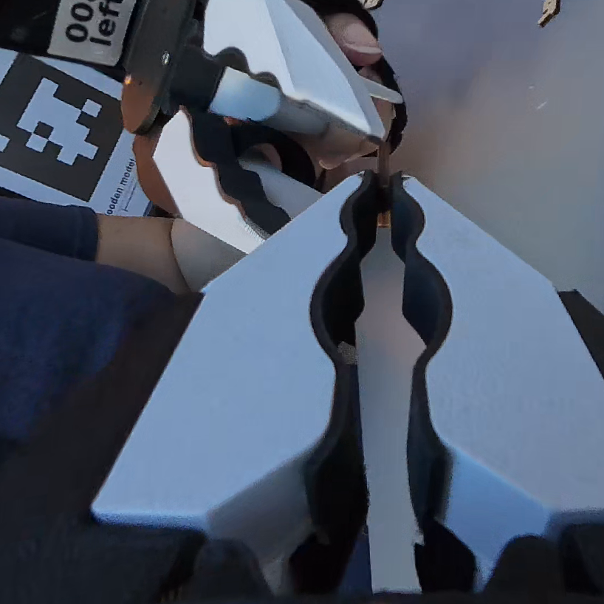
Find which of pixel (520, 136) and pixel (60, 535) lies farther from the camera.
pixel (520, 136)
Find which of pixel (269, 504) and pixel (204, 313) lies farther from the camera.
pixel (204, 313)
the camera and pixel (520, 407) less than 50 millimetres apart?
nope
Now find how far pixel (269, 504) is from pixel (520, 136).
about 217 millimetres
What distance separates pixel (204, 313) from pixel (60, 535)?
about 36 millimetres
